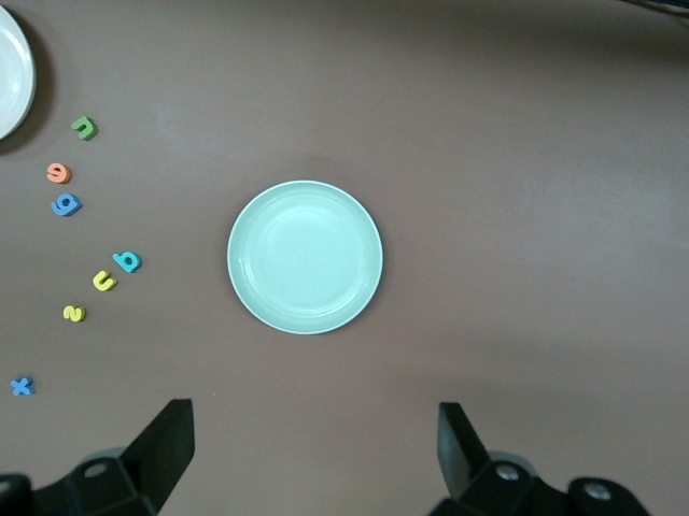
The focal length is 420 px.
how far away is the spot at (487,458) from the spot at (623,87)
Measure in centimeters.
58.4

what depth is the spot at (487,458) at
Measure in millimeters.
116

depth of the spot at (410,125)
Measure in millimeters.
537

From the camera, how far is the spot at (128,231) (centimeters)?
56.1

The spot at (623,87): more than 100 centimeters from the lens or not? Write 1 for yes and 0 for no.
0

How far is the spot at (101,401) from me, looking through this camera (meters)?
0.589

